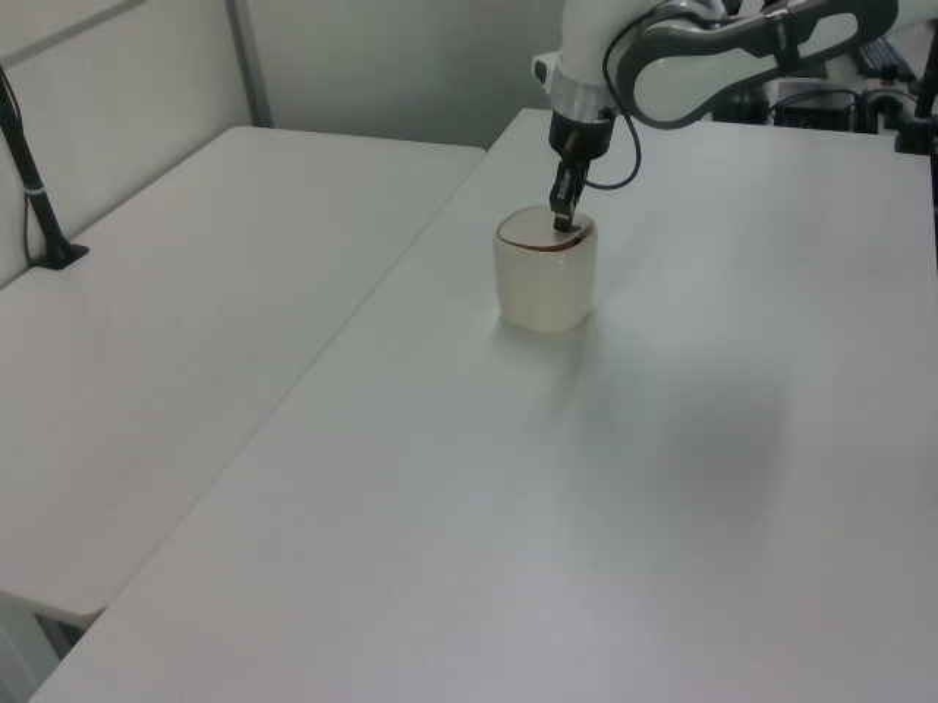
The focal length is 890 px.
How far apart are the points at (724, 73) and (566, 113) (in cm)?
21.1
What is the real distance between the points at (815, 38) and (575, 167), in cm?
32.0
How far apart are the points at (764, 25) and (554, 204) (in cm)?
34.4
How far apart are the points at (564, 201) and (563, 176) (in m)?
0.031
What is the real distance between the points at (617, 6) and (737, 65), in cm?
15.0
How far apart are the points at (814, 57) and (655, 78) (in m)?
0.147
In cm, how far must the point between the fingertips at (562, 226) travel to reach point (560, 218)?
2.6
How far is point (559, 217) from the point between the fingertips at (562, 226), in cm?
2.8
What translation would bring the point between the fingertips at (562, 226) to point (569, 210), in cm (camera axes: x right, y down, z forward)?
0.1, -0.9, -7.5
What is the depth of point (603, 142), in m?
1.057
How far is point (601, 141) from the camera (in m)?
1.054
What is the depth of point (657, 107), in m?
0.890
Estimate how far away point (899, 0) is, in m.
0.813
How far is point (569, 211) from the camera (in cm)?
111.6
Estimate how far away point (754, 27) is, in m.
0.837
